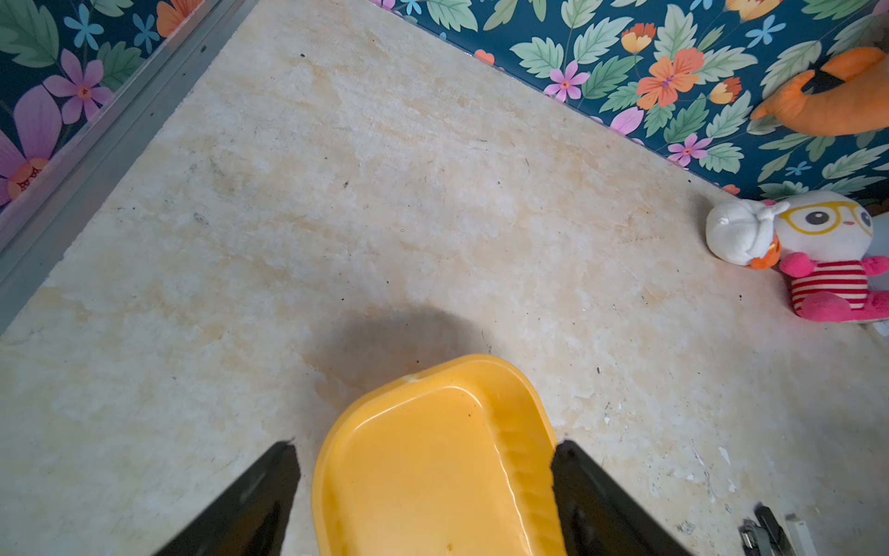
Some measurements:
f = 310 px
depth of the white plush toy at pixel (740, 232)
approximately 41.7 cm
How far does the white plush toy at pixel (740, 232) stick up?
approximately 7.1 cm
